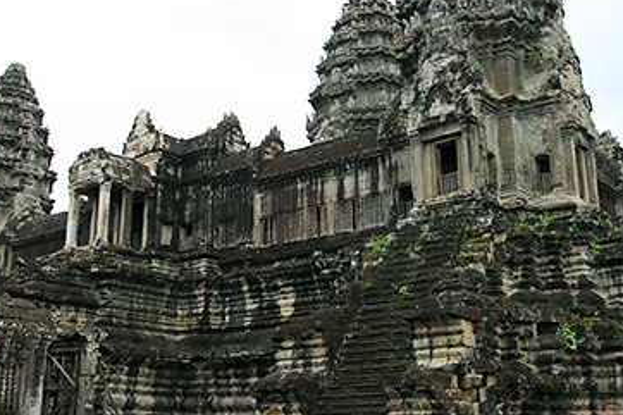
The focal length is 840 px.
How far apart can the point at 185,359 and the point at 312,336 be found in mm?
10139

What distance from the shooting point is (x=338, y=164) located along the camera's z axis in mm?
31641

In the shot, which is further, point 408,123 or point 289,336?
point 408,123

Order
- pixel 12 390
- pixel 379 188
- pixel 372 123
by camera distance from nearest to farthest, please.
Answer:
pixel 12 390
pixel 379 188
pixel 372 123

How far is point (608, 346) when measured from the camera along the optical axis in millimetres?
21783

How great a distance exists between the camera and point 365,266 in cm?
2525

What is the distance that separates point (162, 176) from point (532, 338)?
19342 mm

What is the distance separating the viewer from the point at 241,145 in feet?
123

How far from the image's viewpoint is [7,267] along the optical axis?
43.2 m

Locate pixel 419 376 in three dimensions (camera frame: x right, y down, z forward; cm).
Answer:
(244, 382, 1922)

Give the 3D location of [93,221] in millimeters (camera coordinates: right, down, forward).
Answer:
(-9028, 563, 35284)

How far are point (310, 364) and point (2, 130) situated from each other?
32.1 metres

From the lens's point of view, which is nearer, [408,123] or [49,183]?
[408,123]

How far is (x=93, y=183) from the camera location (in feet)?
114

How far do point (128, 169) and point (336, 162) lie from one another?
30.7 ft

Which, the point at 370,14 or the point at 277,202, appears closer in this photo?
the point at 277,202

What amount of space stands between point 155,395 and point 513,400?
15.7m

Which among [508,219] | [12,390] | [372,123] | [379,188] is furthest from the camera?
[372,123]

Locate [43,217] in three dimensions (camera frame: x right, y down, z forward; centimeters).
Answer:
(-1353, 51, 4307)

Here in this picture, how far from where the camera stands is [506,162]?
2717 centimetres

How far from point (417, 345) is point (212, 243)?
16.1 m

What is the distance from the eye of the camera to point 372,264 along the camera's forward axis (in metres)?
25.1

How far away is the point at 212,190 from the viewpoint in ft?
117
